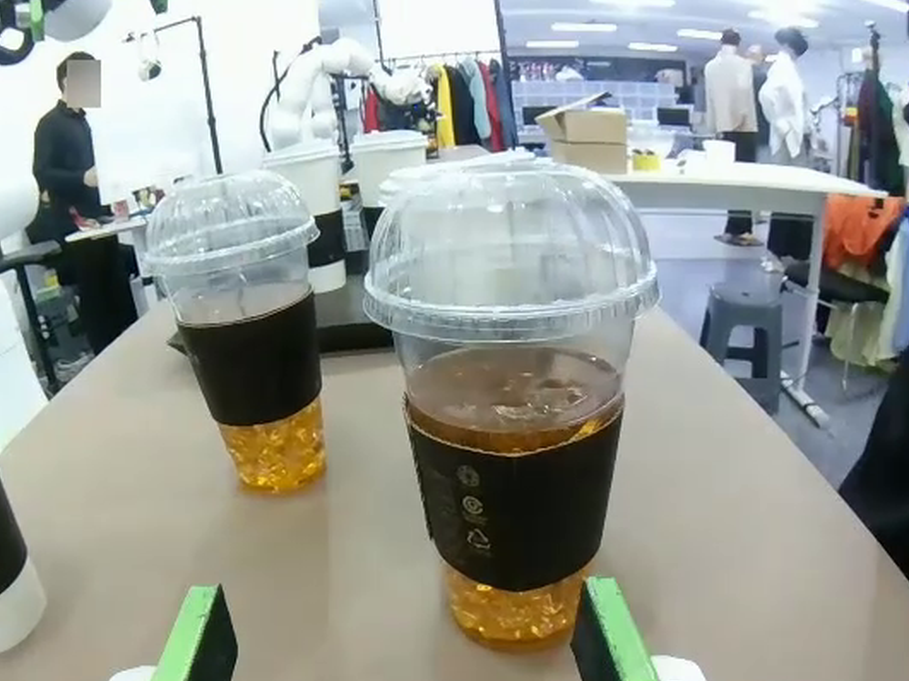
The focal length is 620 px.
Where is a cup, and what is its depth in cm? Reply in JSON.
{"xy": [230, 238], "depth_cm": 27.4}
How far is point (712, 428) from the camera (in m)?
0.37
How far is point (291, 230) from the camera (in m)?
0.29
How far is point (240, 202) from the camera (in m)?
0.27
